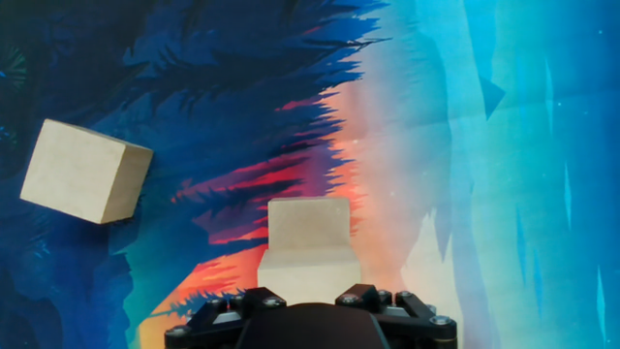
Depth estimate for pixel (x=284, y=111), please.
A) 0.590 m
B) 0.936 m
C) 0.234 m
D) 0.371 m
D
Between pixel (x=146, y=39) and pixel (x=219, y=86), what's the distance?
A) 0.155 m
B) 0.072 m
B
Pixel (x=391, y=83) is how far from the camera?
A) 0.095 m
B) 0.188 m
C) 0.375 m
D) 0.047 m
C
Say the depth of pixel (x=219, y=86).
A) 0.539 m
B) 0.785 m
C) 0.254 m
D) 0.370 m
D
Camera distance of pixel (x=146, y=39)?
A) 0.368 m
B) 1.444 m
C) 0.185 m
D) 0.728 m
A
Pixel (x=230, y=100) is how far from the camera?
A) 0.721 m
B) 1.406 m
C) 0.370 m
C
